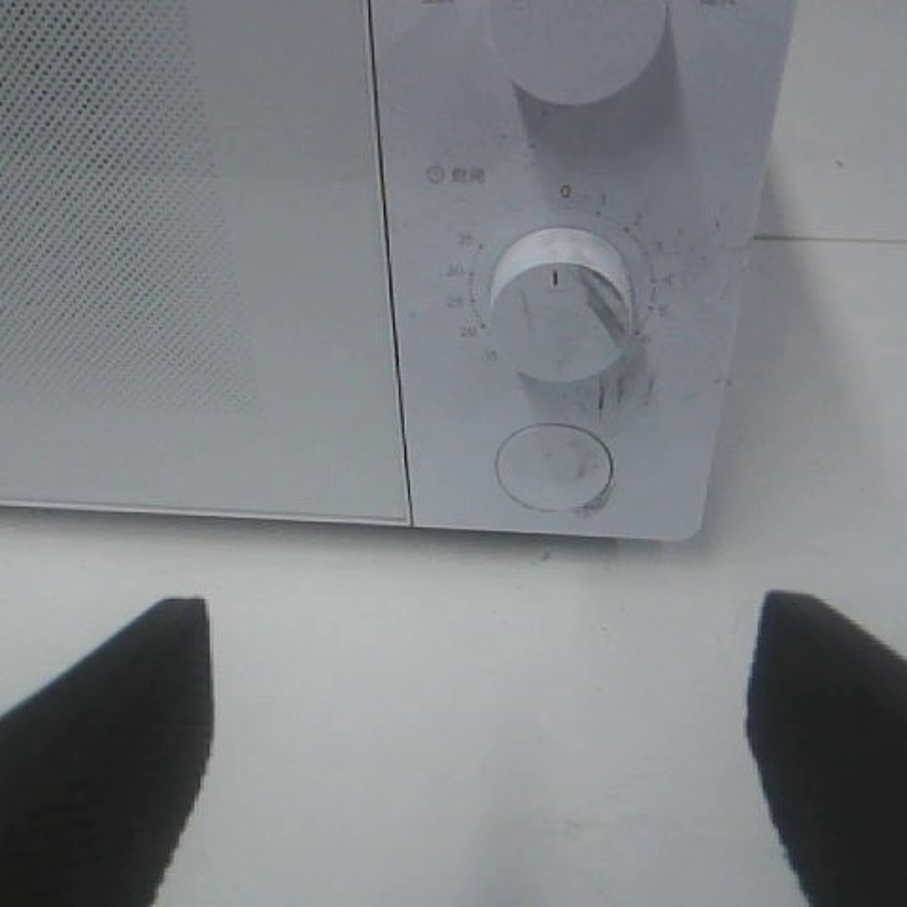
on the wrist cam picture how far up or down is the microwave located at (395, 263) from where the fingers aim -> 2.1cm up.
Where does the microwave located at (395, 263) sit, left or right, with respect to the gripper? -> Should be left.
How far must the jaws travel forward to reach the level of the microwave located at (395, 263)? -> That'd be 14.8cm.
